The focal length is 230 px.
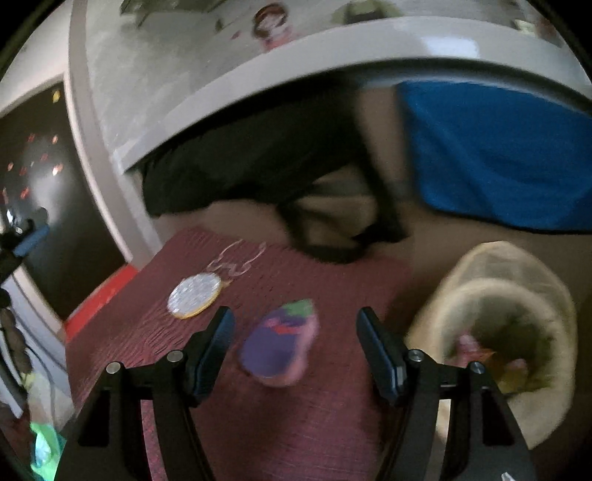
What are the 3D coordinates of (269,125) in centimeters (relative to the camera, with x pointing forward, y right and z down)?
(29.7, -3.6, -18.2)

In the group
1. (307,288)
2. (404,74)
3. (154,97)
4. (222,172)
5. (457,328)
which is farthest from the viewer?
(154,97)

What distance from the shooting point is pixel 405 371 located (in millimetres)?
66

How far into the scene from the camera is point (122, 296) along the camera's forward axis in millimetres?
438

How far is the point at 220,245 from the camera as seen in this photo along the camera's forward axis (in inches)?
20.26

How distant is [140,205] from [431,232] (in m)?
0.960

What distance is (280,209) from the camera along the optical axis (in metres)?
0.393

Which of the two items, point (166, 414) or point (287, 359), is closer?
point (166, 414)

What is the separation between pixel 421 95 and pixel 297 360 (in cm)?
30.9

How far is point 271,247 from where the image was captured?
0.453 m

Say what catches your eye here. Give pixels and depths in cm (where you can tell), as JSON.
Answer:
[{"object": "purple wrapper", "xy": [279, 342], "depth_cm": 22.4}, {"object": "cream fabric basket", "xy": [517, 266]}, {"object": "tan floor", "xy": [425, 237], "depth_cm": 28.4}, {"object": "dark red textured mat", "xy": [296, 418], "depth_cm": 17.7}]

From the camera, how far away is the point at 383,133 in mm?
237

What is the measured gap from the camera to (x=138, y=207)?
2.477ft

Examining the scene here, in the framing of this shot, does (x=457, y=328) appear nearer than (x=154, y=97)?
Yes

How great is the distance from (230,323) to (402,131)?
0.873ft

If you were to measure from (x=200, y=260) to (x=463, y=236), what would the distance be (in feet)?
1.644

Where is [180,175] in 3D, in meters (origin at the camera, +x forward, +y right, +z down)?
(0.469, -0.268, -0.178)

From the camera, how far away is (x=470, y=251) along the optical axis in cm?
25.2
